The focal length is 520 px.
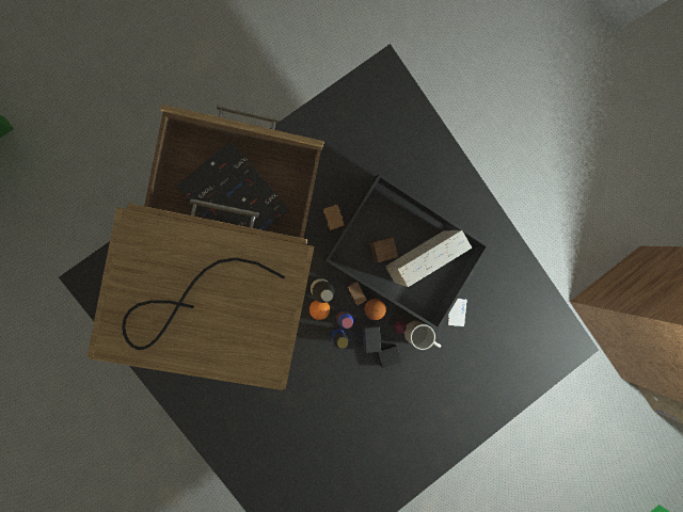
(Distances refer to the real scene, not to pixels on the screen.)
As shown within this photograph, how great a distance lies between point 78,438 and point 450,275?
1.66 metres

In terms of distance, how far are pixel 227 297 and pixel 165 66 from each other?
4.816ft

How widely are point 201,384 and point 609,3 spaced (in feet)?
7.56

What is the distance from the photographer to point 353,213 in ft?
5.01

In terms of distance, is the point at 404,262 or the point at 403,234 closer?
the point at 404,262

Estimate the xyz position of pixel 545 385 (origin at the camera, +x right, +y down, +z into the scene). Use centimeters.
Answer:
(66.3, 42.1, 168.3)

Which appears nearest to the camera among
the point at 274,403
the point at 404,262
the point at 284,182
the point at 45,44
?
the point at 284,182

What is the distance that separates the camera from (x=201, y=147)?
1.21m

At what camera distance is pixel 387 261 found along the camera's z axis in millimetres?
1599

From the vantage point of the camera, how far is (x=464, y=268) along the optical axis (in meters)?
1.62

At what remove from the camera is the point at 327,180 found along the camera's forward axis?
5.151 feet

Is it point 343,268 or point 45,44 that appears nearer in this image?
point 343,268

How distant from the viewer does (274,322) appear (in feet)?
3.45

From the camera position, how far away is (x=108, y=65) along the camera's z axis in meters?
2.09

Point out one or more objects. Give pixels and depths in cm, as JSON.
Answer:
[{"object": "block", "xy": [371, 338], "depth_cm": 156.0}, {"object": "mug", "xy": [421, 335], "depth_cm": 161.9}, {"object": "box", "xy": [388, 355], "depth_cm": 157.8}, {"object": "bottle", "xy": [321, 290], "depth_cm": 137.9}]

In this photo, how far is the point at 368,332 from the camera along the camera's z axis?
61.35 inches

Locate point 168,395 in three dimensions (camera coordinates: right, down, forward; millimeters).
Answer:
(-512, 411, 1529)

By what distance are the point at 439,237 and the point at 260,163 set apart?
603 mm
